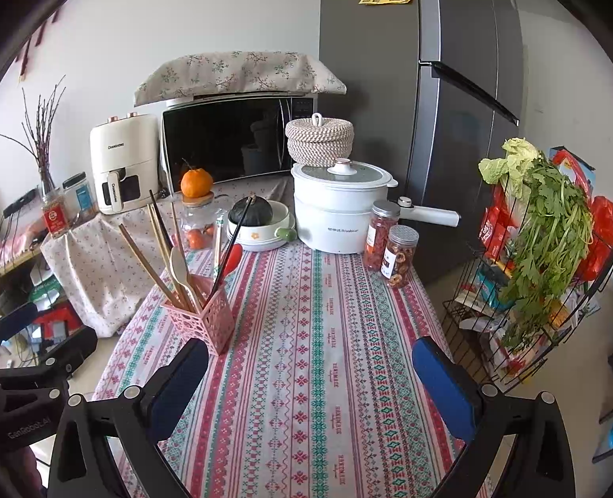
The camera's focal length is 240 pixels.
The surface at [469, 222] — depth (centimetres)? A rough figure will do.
around 86 centimetres
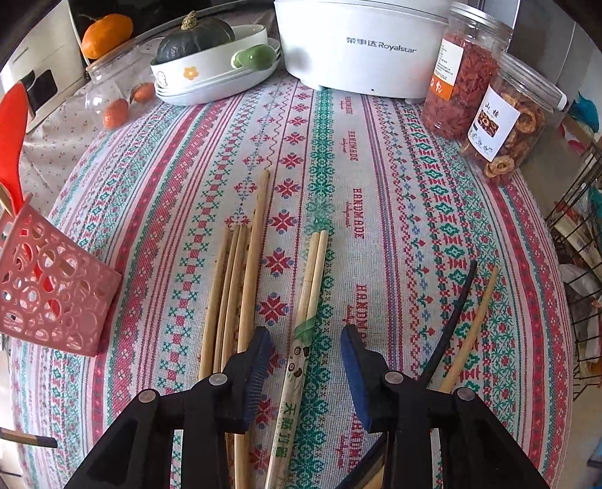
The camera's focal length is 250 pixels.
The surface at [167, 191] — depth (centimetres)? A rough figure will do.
around 18 centimetres
